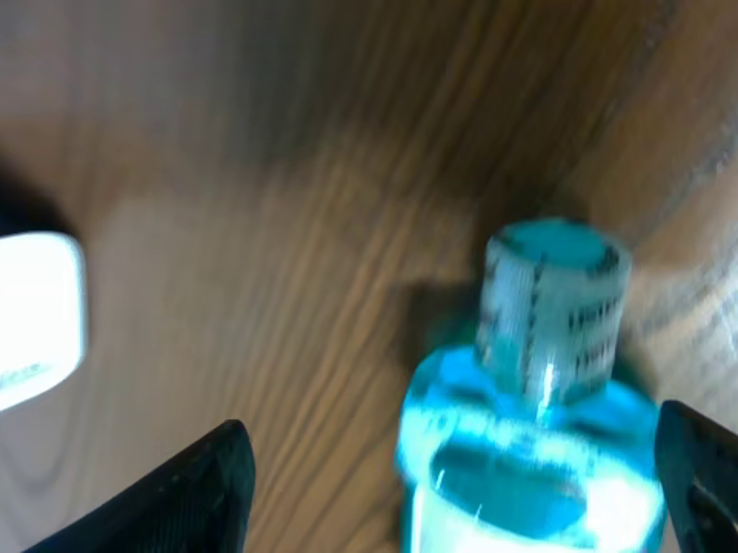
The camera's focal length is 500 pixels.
Could you work out how far sideways the hand needs to shift to line up with the bottle at (526, 453)? -> It's 2 centimetres to the right.
